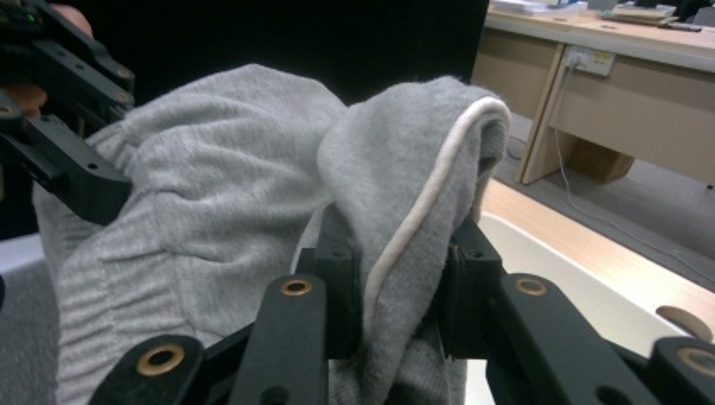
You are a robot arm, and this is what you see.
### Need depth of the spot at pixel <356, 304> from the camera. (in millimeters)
79 millimeters

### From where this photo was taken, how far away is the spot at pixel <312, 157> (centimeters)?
14.1 centimeters

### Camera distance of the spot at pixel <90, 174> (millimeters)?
121 millimeters

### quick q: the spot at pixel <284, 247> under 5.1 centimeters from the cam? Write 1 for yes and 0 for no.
0

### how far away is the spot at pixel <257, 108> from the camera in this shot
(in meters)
0.136 meters

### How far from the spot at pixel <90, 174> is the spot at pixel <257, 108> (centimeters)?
6.0 centimeters

